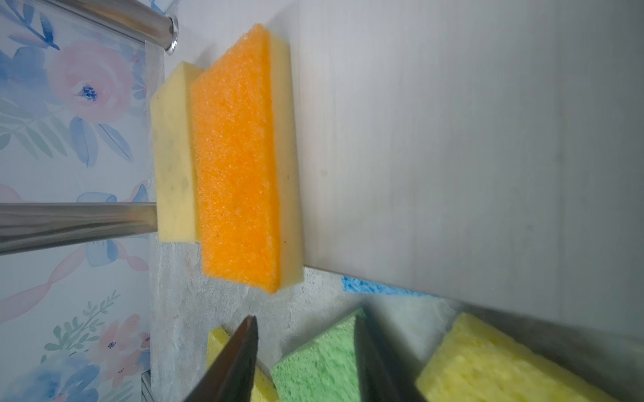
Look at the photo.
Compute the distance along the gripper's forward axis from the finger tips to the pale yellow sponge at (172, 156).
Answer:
approximately 10.2 centimetres
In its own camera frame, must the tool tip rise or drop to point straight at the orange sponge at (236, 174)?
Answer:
up
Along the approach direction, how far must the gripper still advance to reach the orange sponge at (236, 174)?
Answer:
approximately 4.8 centimetres
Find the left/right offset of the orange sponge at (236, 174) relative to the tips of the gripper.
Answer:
left 3.3 centimetres
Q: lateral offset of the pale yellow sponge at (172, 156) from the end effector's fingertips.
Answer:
left 9.5 centimetres
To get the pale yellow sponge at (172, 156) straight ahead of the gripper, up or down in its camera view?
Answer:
up
